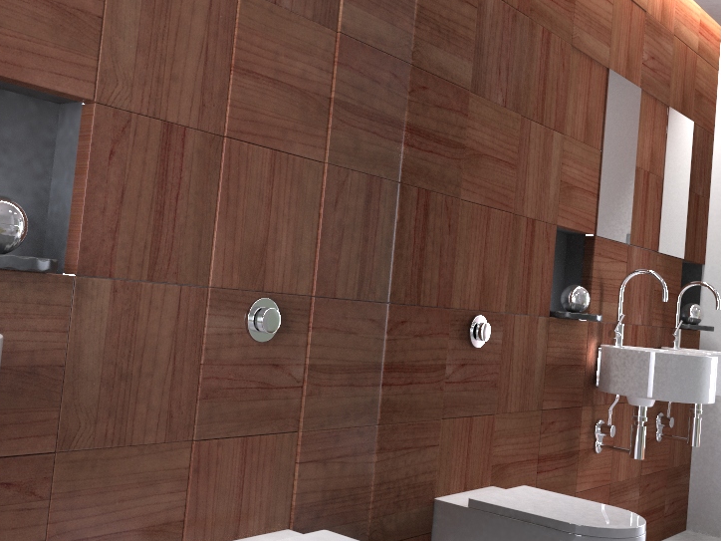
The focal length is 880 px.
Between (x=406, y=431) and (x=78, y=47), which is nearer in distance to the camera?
(x=78, y=47)

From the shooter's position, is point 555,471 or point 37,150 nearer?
point 37,150

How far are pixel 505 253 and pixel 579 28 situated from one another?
1.80ft

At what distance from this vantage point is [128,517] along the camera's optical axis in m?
1.72

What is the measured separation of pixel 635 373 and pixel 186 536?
100 centimetres

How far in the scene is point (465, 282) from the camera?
7.12 feet

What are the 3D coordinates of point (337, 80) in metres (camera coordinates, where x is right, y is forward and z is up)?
(-0.06, 2.10, 0.46)

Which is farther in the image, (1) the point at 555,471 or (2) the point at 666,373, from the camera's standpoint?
(1) the point at 555,471

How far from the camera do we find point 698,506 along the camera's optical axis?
5.85 feet

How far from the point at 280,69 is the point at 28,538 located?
108cm

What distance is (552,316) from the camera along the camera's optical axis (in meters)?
2.02

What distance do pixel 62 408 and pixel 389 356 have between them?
36.6 inches

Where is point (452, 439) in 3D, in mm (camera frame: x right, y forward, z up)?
(224, 2157, -411)

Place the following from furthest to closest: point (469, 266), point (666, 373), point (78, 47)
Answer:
point (469, 266) → point (666, 373) → point (78, 47)

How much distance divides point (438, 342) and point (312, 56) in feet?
2.50

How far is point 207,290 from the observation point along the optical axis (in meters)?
1.84

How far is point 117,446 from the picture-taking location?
5.55 feet

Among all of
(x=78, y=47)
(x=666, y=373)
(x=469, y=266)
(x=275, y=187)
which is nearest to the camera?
(x=78, y=47)

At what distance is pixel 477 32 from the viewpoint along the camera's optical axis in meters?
2.21

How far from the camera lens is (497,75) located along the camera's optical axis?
2.16 metres

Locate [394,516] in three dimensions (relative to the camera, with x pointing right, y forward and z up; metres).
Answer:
(0.09, 2.25, -0.62)

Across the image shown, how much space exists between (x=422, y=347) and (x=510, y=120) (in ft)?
1.98

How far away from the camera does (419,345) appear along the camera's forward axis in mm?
2241
